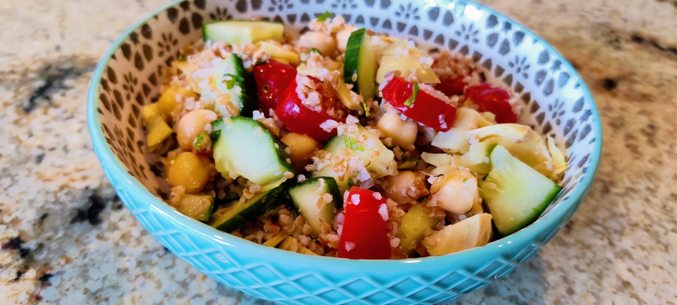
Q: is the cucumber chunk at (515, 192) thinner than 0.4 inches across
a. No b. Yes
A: a.
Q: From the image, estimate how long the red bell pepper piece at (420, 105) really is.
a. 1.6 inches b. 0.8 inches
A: b.
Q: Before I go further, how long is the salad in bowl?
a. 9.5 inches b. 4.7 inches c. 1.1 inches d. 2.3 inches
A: b.
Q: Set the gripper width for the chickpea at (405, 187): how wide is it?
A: 0.4 inches
